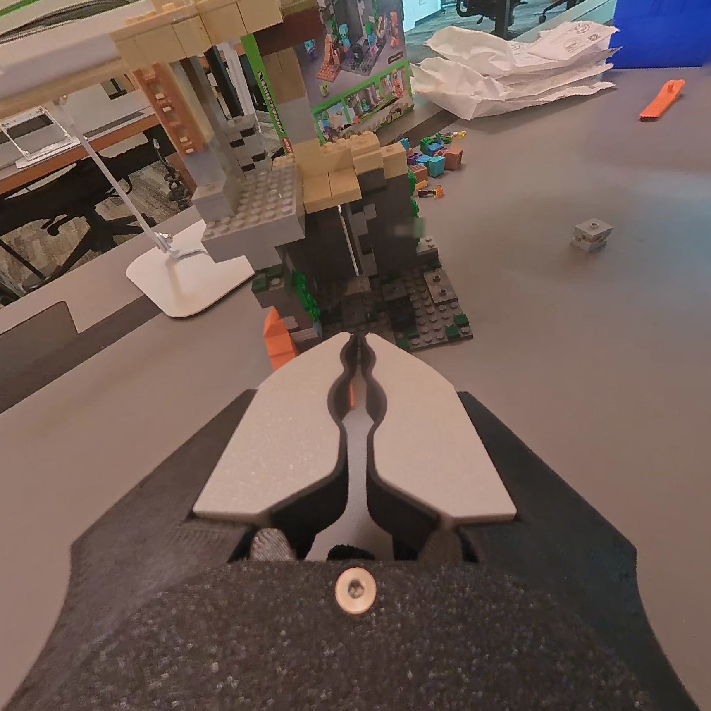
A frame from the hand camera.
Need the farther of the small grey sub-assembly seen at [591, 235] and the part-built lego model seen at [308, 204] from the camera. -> the small grey sub-assembly
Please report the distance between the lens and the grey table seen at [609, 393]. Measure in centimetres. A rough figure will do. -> 17 cm
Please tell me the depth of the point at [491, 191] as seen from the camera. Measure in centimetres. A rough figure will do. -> 31 cm
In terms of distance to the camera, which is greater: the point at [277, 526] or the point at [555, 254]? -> the point at [555, 254]
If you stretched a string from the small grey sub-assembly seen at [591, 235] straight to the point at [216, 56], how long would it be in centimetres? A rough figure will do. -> 40 cm
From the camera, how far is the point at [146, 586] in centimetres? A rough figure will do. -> 5 cm
